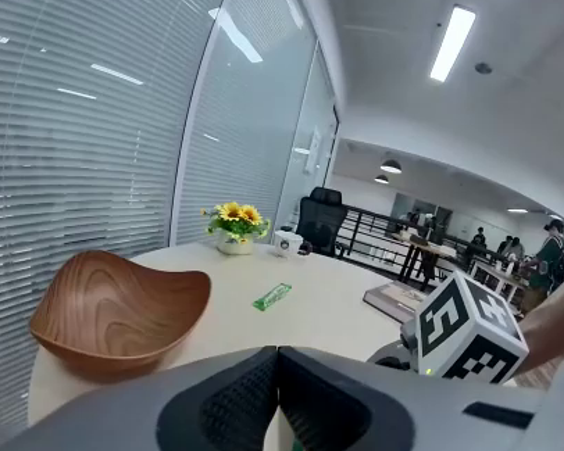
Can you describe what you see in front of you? I see a pale table in an office holding a wooden bowl, a pot of yellow flowers, a white mug, a green packet and a book, with my gripper in the foreground and people in the background.
Tell which is farther away: the wooden bowl at (120, 315) or the round table at (235, 315). Tell me briefly. The round table is further away.
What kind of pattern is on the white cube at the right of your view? It has black-and-white square marker patterns on its faces.
Depth to point (266, 179), please. Tell me briefly. Its depth is about 1.419 metres.
What depth would a depth sensor at the camera report for point (207, 335)? Tell me briefly. 0.297 metres, roughly.
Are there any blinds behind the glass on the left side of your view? Yes, there are horizontal slatted blinds behind the glass.
